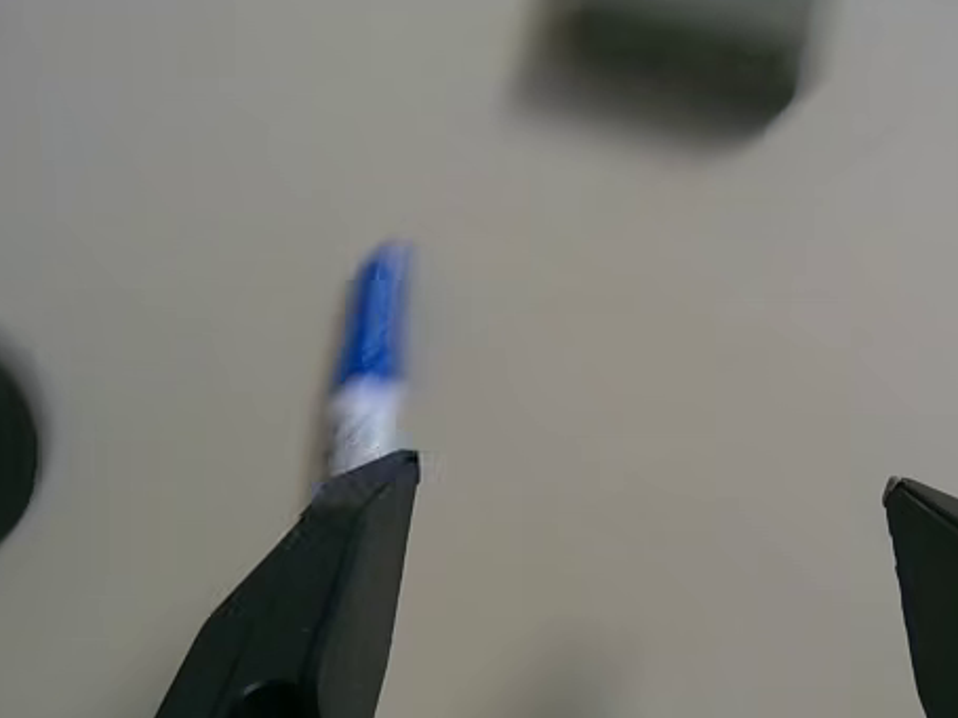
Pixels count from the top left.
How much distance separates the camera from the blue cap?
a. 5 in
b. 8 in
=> b
